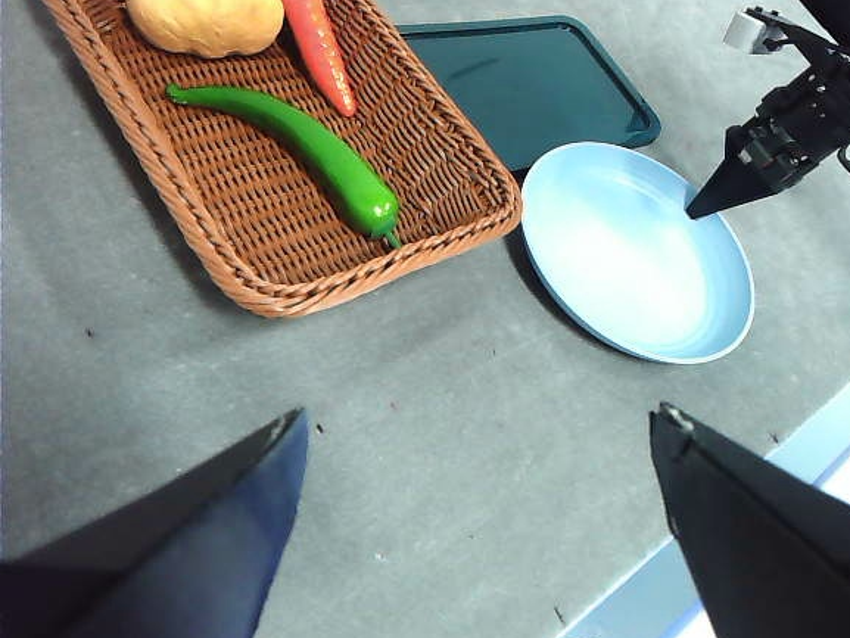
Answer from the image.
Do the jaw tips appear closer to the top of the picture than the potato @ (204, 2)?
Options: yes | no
no
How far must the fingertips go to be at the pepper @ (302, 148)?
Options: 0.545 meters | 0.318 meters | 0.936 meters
0.318 meters
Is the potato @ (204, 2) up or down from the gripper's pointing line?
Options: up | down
up
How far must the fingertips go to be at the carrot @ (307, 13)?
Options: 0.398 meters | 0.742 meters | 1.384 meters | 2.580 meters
0.398 meters
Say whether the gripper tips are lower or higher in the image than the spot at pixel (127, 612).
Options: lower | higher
higher
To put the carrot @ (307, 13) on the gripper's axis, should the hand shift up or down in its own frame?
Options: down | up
up
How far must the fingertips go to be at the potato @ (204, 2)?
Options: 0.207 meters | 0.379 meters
0.379 meters
